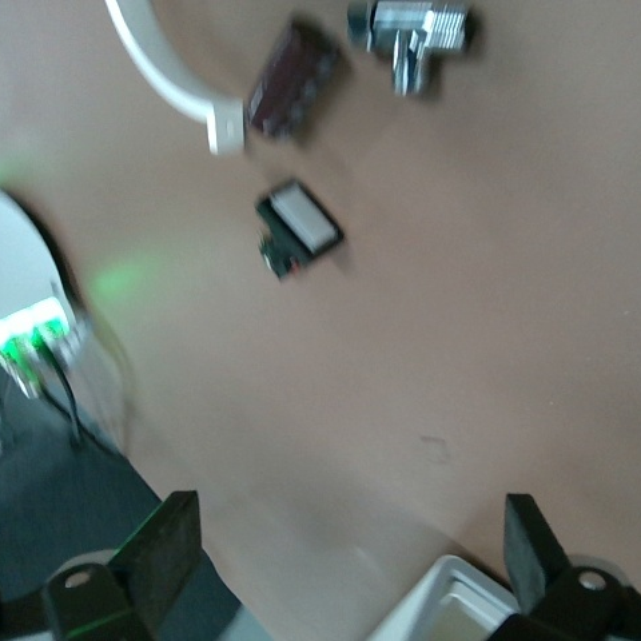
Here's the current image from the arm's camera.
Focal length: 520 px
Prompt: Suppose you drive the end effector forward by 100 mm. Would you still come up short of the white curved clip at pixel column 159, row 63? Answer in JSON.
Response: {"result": true}

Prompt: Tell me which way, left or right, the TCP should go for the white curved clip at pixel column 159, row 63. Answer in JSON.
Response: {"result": "left"}

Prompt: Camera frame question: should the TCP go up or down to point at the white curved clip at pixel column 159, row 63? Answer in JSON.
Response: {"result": "up"}

